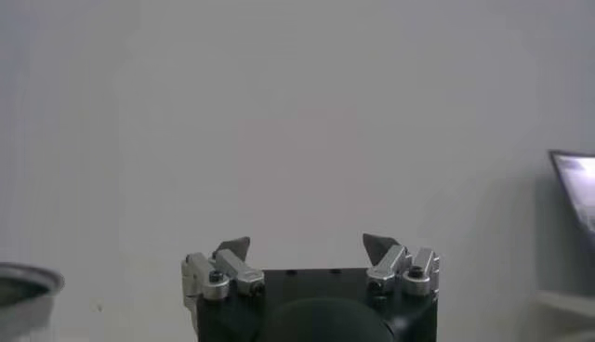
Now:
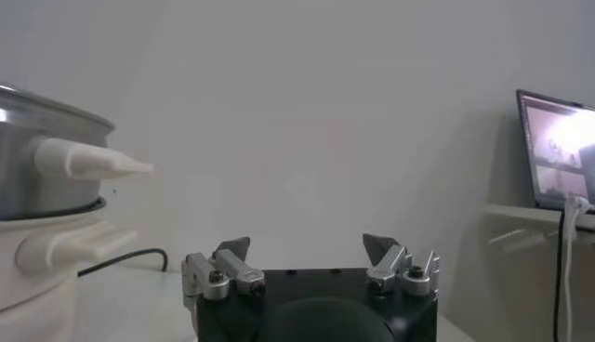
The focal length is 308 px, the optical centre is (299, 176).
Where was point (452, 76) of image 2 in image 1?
[471, 143]
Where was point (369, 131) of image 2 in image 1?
[386, 213]
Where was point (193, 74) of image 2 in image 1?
[188, 170]
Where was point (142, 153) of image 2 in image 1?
[133, 262]
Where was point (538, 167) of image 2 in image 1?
out of view
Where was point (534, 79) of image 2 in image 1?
[565, 136]
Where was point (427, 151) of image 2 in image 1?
[455, 229]
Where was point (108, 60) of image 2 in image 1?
[98, 164]
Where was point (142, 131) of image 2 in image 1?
[133, 237]
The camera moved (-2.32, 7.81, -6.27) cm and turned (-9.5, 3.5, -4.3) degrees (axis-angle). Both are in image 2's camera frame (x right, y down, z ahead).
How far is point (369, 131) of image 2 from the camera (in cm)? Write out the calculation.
Match in image 1: (386, 213)
Lens distortion: small
Corrected for the turn = (386, 213) rotated by (9.5, -3.5, 4.3) degrees = (364, 167)
Disparity in y = 167 − 131 = 36 px
Pixels from centre = 167 − 176 = -9 px
Depth = (focal length × move down − pixels from centre × move ahead) ÷ disparity = (308 × 7.81 − (-9) × (-6.27)) ÷ 36 = (2405.48 − 56.43) ÷ 36 = 2349.05 ÷ 36 = 65.3 cm
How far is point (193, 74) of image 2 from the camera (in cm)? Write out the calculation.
Match in image 1: (188, 170)
Lens distortion: small
Corrected for the turn = (188, 170) rotated by (9.5, -3.5, 4.3) degrees = (167, 108)
Disparity in y = 108 − 74 = 34 px
Pixels from centre = 108 − 176 = -68 px
Depth = (focal length × move down − pixels from centre × move ahead) ÷ disparity = (308 × 7.81 − (-68) × (-6.27)) ÷ 34 = (2405.48 − 426.36) ÷ 34 = 1979.12 ÷ 34 = 58.2 cm
